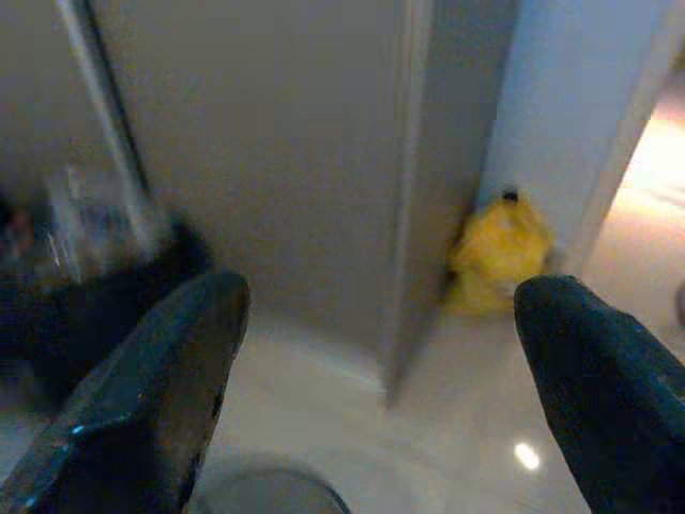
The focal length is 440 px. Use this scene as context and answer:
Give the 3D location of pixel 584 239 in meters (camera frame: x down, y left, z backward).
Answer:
(-0.045, -0.613, -1.126)

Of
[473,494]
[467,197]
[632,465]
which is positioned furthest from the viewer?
[467,197]

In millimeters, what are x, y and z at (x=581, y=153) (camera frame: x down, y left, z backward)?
(-239, -543, -1011)

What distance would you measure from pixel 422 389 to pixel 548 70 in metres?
0.743

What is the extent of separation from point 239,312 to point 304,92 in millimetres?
592

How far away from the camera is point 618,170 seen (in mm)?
995

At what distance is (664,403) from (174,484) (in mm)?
73

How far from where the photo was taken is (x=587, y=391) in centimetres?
7.2

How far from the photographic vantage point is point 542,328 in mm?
89

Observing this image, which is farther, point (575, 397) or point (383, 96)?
point (383, 96)

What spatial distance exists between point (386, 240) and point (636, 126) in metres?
0.645

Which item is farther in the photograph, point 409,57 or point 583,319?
point 409,57

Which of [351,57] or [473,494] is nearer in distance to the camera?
[351,57]

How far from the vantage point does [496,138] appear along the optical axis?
107.8 cm

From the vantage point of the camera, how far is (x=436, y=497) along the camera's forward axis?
0.799 metres

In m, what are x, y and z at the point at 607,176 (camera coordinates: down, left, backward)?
(-0.187, -0.603, -1.012)

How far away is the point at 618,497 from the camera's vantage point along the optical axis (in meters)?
0.067

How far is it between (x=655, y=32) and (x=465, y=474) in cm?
91.8

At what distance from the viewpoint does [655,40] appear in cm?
84.4

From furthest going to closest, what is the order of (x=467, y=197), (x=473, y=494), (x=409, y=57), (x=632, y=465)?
1. (x=467, y=197)
2. (x=473, y=494)
3. (x=409, y=57)
4. (x=632, y=465)

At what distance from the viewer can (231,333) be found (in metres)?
0.088

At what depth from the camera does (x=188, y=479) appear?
73 millimetres

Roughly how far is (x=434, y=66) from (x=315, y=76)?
0.546 feet
